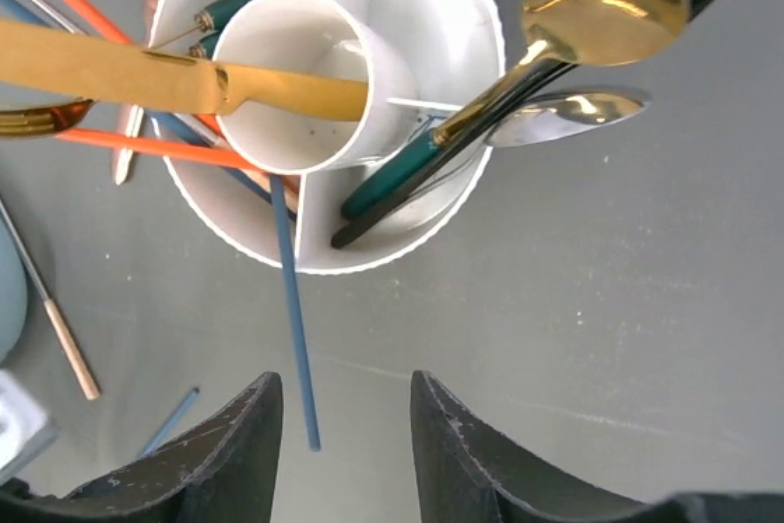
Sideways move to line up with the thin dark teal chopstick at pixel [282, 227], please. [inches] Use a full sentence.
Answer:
In the left-right direction, the thin dark teal chopstick at pixel [282, 227] is displaced from the claw by 1.2 in left.
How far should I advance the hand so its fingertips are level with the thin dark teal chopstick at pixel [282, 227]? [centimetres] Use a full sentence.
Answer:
Ignoring sideways offset, the thin dark teal chopstick at pixel [282, 227] is ahead of the fingertips along the gripper's axis by 10.3 cm.
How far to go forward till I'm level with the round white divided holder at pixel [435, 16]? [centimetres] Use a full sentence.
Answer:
In the pointing direction, the distance still to close between the jaws and the round white divided holder at pixel [435, 16] is 18.9 cm.
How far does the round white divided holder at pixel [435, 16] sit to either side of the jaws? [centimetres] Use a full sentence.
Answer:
The lateral move that lines the hand up with the round white divided holder at pixel [435, 16] is 4.0 cm right.
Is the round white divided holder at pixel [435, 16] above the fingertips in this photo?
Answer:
Yes.
